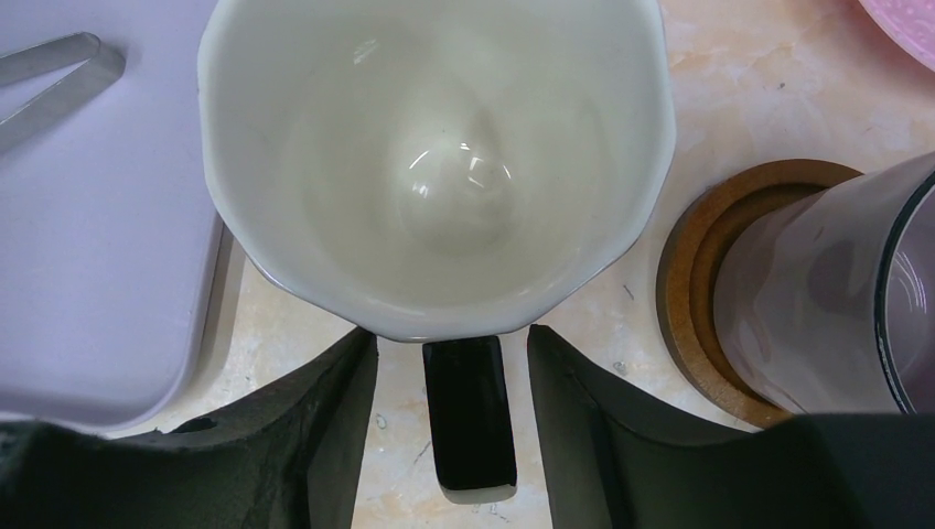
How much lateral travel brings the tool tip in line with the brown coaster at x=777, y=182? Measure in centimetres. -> 12.8 centimetres to the right
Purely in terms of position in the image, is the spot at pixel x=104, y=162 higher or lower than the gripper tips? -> higher
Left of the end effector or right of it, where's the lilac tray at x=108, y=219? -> left
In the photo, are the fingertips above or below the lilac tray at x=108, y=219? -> below
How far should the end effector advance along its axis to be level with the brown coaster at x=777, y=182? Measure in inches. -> 2.6 inches
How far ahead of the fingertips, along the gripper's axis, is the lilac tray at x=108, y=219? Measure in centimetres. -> 6.6 centimetres
